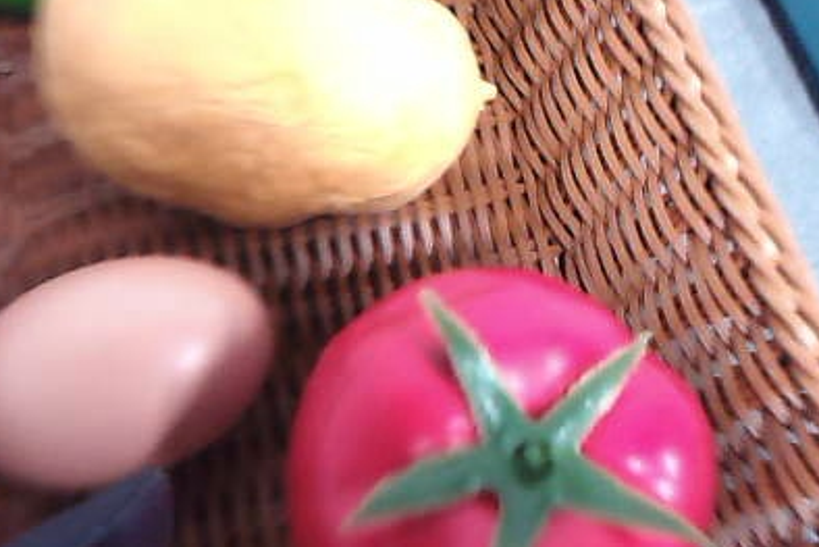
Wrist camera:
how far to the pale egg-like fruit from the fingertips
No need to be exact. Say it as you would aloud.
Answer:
Four inches
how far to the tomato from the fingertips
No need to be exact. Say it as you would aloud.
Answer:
One inch
